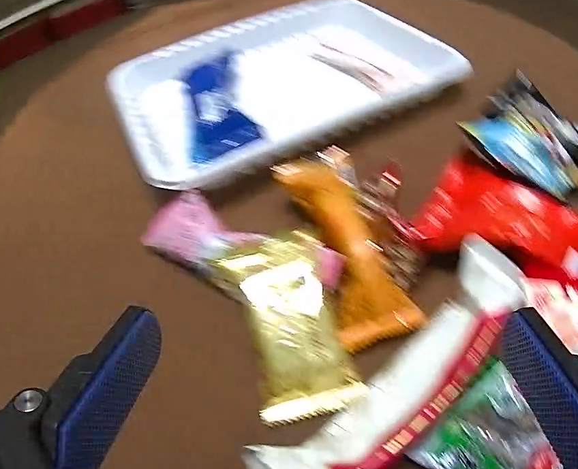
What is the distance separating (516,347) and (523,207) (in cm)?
16.0

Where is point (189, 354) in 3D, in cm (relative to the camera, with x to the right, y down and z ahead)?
(-5.8, 7.0, 23.3)

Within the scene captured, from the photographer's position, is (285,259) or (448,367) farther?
(285,259)

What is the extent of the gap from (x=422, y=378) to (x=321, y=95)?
260 mm

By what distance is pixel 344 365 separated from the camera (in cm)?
21.4

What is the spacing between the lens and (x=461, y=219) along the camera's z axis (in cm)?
23.0

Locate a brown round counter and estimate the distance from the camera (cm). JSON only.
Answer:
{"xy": [71, 259], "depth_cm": 28.3}

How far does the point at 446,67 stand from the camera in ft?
1.157

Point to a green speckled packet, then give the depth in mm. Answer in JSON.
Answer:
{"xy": [493, 464], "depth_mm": 164}

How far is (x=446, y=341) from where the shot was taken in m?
0.201

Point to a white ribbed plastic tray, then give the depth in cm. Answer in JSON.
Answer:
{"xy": [411, 89], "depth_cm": 32.2}

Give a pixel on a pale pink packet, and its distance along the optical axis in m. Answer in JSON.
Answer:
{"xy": [350, 65], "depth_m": 0.390}

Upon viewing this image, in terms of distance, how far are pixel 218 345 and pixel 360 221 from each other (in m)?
0.111

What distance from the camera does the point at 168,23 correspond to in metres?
0.505

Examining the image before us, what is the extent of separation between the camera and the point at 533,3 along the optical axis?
5.134 feet

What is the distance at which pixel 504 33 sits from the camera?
0.425 meters

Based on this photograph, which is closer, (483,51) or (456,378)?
(456,378)

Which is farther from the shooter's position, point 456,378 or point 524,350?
point 456,378

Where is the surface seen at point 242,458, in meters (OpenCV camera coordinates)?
(-0.026, 0.115, 0.194)

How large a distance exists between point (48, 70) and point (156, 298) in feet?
5.503

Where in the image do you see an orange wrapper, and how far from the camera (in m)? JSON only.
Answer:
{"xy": [357, 259], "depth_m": 0.240}

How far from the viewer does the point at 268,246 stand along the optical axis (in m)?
0.251

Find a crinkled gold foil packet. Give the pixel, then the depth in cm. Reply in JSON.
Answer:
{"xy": [292, 333], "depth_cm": 22.2}
